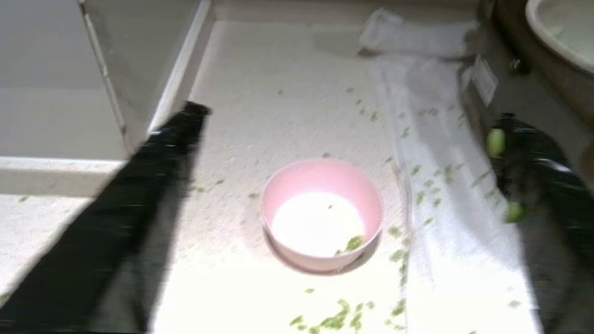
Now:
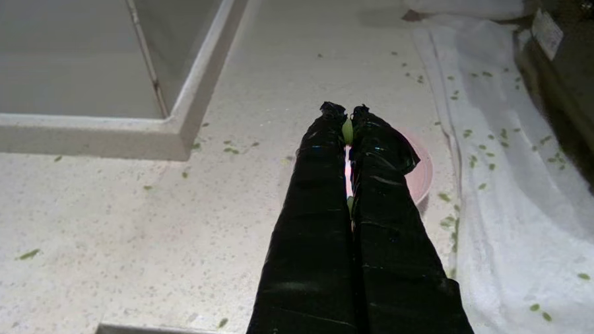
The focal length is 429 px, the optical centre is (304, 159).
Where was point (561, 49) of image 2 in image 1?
[495, 97]
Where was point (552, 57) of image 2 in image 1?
[487, 103]
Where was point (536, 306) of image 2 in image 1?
[474, 332]
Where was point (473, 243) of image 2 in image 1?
[420, 275]
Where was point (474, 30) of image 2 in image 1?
[423, 68]
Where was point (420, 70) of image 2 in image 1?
[374, 107]
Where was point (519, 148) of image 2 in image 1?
[461, 184]
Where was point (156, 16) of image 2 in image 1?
[124, 66]
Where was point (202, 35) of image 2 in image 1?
[167, 74]
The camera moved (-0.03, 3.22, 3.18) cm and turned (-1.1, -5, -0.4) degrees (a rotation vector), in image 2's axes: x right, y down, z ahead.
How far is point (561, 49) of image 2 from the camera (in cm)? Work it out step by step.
Same point in image 1: (495, 97)
Lens distortion: small
Without the rotation = (495, 97) rotated by (1.1, 5, 0.4) degrees = (543, 87)
Parallax in y = 87 - 49 = 38 px
Pixels from centre = 87 - 159 = -72 px
Depth = (focal length × move down - pixels from centre × move ahead) / parallax = (429 × 3.22 - (-72) × 3.18) / 38 = (1381.38 - (-228.96)) / 38 = 1610.34 / 38 = 42.4 cm
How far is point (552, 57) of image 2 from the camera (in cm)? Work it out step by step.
Same point in image 1: (487, 103)
Lens distortion: small
Without the rotation = (487, 103) rotated by (1.1, 5, 0.4) degrees = (534, 93)
Parallax in y = 93 - 57 = 36 px
Pixels from centre = 93 - 159 = -66 px
Depth = (focal length × move down - pixels from centre × move ahead) / parallax = (429 × 3.22 - (-66) × 3.18) / 36 = (1381.38 - (-209.88)) / 36 = 1591.26 / 36 = 44.2 cm
